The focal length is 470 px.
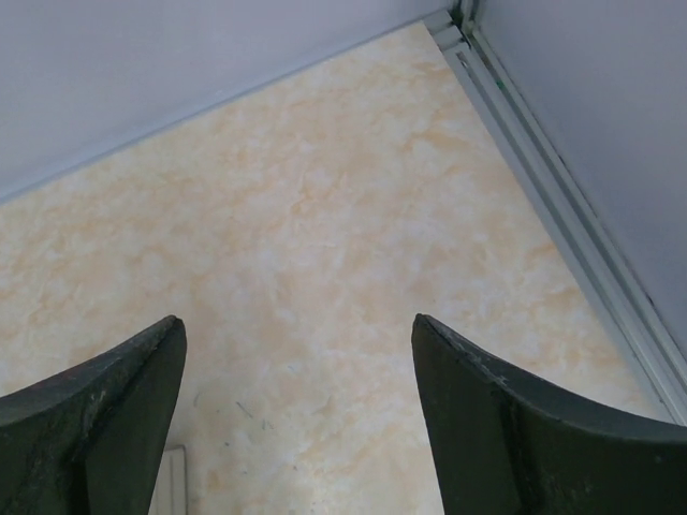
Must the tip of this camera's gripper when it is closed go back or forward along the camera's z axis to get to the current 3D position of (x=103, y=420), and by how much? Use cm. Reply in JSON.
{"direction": "back", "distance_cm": 6.3}

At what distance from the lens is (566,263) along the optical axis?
0.500 meters

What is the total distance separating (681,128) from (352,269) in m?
0.313

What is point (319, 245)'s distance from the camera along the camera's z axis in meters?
0.530

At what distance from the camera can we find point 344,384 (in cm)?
48.5

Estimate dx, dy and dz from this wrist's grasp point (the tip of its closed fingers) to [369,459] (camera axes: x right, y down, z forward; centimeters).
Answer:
(4.0, 18.0, 31.4)

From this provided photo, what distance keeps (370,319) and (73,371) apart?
421mm

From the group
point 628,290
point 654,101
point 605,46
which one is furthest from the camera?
point 628,290

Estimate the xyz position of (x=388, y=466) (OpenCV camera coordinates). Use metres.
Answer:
(0.043, 0.206, 0.459)

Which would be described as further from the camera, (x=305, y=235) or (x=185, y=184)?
(x=185, y=184)

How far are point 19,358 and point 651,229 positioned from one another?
701mm

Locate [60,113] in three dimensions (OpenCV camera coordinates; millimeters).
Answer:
(-329, -168, 515)

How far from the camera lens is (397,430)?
1.535ft

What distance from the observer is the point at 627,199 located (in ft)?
1.569

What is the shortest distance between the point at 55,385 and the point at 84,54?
493mm

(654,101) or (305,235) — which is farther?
(305,235)

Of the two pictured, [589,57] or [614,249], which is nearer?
[589,57]

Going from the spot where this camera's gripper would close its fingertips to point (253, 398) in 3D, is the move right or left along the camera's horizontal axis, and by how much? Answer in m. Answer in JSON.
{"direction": "left", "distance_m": 0.082}

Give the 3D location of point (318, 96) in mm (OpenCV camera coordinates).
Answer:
(-33, -204, 587)

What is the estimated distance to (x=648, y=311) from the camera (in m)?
0.476

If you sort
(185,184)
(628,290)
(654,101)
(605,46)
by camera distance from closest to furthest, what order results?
(654,101) → (605,46) → (628,290) → (185,184)

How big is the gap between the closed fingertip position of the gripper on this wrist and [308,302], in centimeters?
36.7

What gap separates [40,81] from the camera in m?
0.466

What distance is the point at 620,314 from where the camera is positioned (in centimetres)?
47.9

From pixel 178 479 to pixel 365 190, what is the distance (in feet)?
1.230

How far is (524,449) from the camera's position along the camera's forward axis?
7.7cm

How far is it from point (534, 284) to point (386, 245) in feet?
0.518
